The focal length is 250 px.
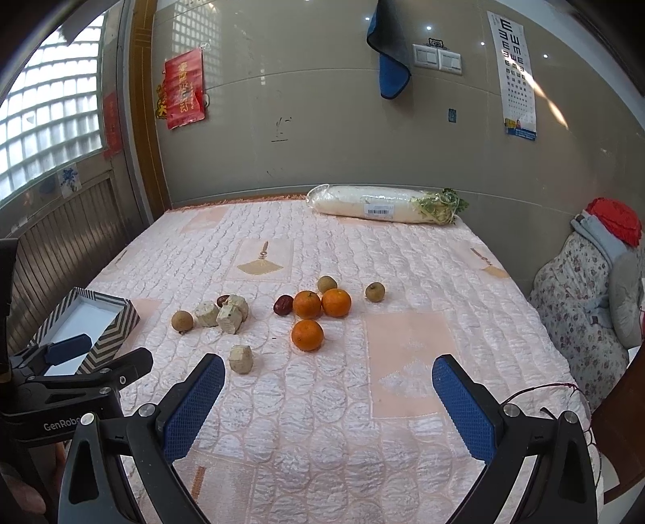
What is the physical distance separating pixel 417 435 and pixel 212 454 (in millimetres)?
174

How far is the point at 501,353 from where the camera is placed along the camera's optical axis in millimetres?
224

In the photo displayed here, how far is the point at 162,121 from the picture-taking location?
59.9 centimetres

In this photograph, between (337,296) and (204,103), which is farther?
(204,103)

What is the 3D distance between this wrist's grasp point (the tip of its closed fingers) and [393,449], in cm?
11.4

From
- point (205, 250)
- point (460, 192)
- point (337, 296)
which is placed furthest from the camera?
point (460, 192)

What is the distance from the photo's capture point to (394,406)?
7.76 inches

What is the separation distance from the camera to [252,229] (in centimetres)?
49.5

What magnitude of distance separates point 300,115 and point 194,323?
0.676 meters

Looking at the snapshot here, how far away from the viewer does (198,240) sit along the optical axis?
0.474 metres

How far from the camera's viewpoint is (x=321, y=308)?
0.298 m

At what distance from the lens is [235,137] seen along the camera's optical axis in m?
0.670

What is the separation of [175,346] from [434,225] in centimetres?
51.4

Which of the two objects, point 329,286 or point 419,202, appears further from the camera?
point 419,202

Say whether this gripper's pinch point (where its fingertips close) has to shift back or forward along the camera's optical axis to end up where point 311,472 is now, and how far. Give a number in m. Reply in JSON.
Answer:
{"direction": "forward", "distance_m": 0.023}

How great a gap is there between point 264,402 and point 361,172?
740mm

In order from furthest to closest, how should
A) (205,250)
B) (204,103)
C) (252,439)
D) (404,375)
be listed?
(204,103), (205,250), (404,375), (252,439)

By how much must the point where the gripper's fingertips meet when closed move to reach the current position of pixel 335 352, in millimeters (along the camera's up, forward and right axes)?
(-32, 121, 11)

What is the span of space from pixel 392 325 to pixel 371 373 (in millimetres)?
71

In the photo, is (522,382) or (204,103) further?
(204,103)

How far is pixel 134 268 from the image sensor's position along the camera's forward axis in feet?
1.334

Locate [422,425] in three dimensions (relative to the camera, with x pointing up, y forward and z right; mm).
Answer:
(-120, 178, 84)

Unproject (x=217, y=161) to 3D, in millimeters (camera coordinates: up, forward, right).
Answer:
(429, 718, -363)

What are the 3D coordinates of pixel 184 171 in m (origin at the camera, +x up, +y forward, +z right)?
(0.418, 0.733, -0.511)

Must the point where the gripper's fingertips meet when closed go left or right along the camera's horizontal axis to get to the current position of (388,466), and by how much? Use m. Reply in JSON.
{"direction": "right", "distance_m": 0.049}

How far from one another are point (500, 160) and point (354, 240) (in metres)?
0.736

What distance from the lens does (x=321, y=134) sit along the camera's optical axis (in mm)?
671
